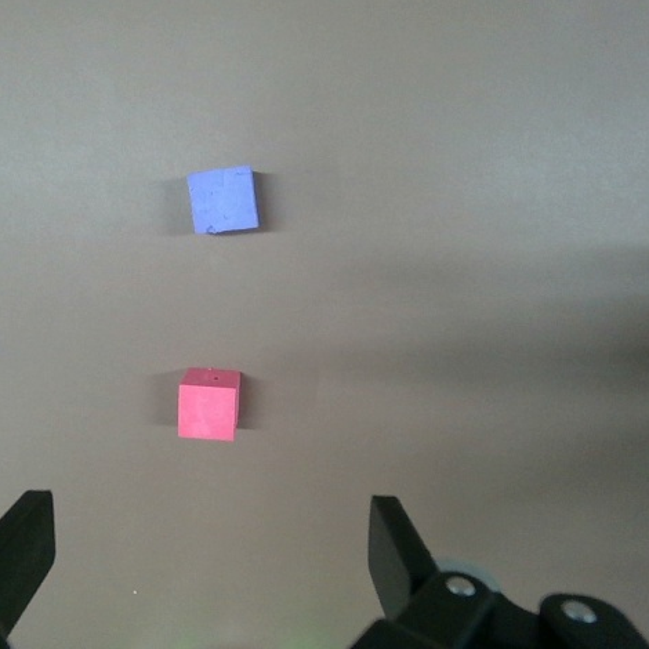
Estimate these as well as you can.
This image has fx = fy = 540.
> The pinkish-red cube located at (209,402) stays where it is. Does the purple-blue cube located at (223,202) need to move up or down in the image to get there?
Down.
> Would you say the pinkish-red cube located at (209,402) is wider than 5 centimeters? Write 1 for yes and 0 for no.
1
